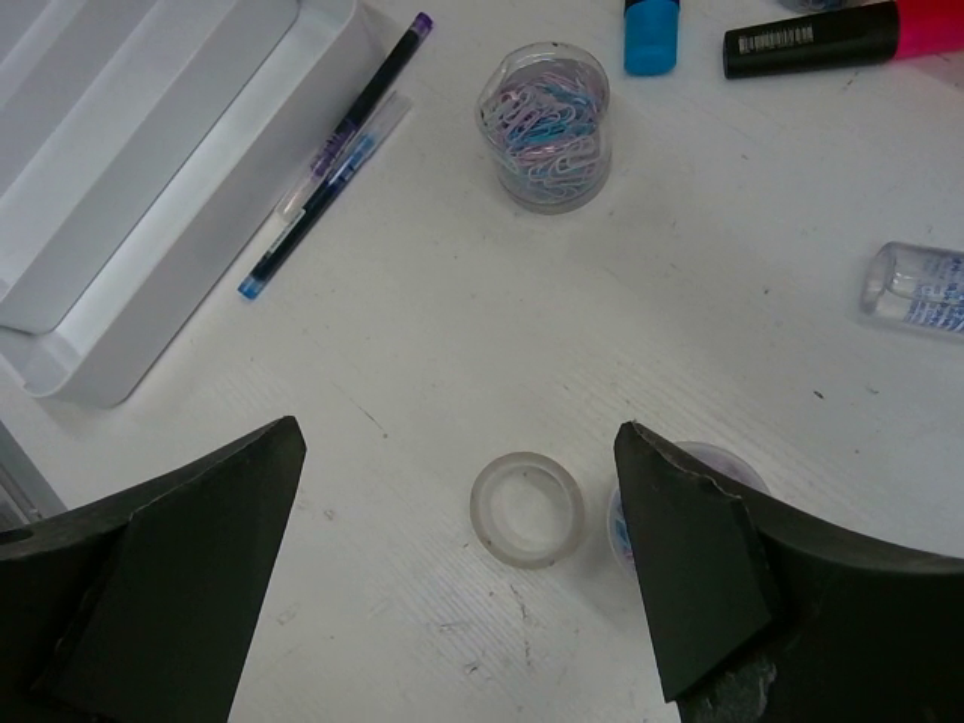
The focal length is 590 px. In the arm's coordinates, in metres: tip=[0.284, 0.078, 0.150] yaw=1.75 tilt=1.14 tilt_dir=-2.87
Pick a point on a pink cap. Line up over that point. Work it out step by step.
Pink cap: pixel (931, 23)
Going straight down, the gripper lands at: (525, 473)
Gap right in the picture ≈ 0.189 m
Gap up in the picture ≈ 0.198 m
Picture right, in the arm's axes = (cos(yaw), sin(yaw)) = (cos(1.75), sin(1.75)) = (-0.178, 0.984)
Picture up, in the arm's axes = (-sin(yaw), cos(yaw)) = (-0.984, -0.178)
Move = gap right × picture right + gap up × picture up = 0.189 × (-0.178, 0.984) + 0.198 × (-0.984, -0.178) = (-0.228, 0.151) m
New position = tip + move = (0.284, 0.078) + (-0.228, 0.151) = (0.056, 0.229) m
Distance to move = √((-0.228)² + 0.151²) = 0.273 m
Lined up to begin with (within 0.02 m)? 0.273 ≥ 0.02, so no
